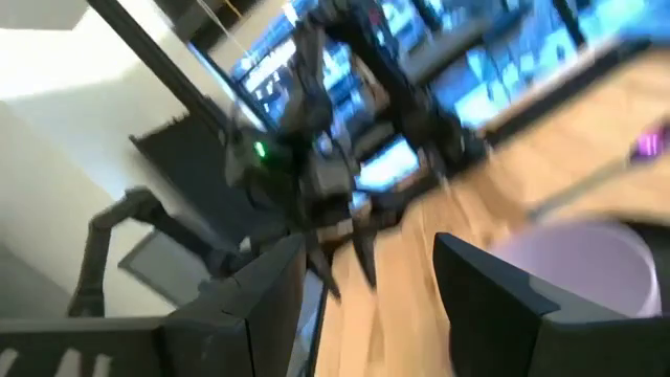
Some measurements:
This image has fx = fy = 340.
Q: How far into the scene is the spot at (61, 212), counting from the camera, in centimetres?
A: About 279 centimeters.
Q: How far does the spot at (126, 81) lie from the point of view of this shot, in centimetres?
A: Around 340 centimeters.
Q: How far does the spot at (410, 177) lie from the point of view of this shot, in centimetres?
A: Its depth is about 83 centimeters.
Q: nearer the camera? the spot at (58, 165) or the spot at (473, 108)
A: The spot at (58, 165) is closest.
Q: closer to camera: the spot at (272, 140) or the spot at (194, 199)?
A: Going with the spot at (272, 140).
